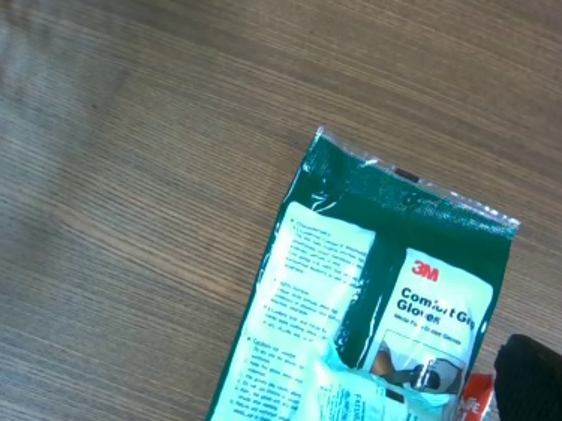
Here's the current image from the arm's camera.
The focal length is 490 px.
If the glove package were moved to the opposite side of the gripper, would it then be to the right of the gripper from the camera's view?
no
If you counted objects on each side of the photo's vertical midline, which side's count, right or left, would include the red packet @ 471,418?
right
Suppose someone mistakenly exchanged the positions of the glove package and the red packet @ 471,418. Would the glove package end up on the left or right of the red packet @ 471,418 from this camera's view?
right
Cropping slivers off the image's lower edge, which object is lost sooner, the red packet @ 471,418 or the glove package?
the red packet
